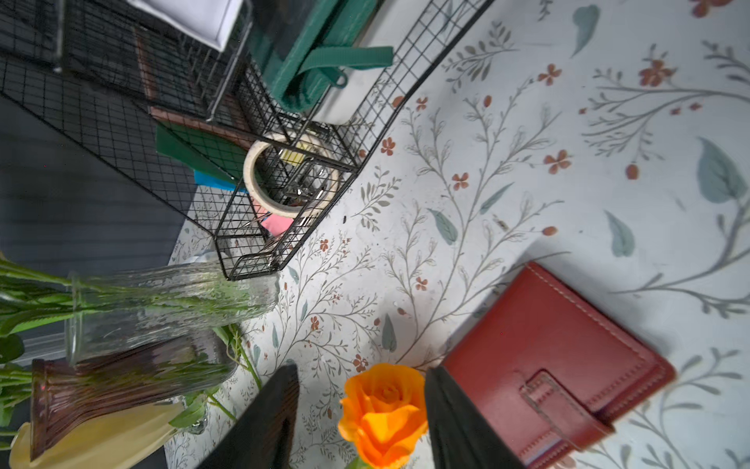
1. What is the Euclidean distance from the gripper fingertips to the orange rose?
Roughly 10.3 cm.
